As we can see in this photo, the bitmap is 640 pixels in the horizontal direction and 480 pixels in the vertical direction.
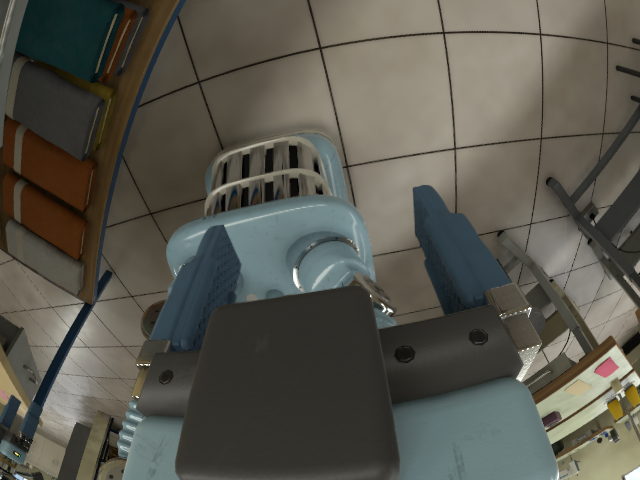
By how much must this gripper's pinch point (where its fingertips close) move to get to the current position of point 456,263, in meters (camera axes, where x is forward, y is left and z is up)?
(-0.060, -0.045, -0.014)

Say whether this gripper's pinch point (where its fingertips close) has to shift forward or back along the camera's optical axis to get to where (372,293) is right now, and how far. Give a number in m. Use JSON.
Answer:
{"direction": "forward", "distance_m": 0.361}

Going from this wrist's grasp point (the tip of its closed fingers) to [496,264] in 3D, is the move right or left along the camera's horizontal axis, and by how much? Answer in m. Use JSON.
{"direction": "right", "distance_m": 0.058}

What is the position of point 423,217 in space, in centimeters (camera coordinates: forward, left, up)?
(13.4, -4.6, 1.0)

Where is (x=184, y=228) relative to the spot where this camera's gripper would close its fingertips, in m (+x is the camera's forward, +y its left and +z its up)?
(0.533, 0.318, 0.021)

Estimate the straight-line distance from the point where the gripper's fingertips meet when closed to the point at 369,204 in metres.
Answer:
1.057

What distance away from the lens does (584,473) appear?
194.6 centimetres

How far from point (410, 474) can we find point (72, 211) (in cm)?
125.0

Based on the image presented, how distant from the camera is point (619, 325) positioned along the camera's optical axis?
1937mm

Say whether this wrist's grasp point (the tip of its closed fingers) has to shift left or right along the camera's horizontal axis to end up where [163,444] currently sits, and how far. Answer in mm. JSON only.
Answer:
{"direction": "left", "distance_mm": 36}

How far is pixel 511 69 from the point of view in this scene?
0.868 m

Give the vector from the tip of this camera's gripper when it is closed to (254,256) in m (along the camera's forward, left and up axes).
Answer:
(0.555, 0.151, -0.044)

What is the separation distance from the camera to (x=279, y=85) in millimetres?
925

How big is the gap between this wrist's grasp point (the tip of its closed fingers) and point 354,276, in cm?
40.0

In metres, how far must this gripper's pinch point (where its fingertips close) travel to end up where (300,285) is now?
0.546

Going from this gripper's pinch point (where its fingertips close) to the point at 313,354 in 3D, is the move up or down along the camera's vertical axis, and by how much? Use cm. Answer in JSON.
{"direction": "down", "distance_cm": 2.3}

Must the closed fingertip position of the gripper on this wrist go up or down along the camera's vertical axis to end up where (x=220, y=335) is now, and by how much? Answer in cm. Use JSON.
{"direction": "down", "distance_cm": 2.3}

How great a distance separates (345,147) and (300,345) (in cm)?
106.8

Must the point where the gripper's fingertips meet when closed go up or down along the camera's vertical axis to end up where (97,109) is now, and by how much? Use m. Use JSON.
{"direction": "up", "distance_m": 0.329}

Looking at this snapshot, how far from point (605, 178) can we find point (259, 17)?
5.579ft
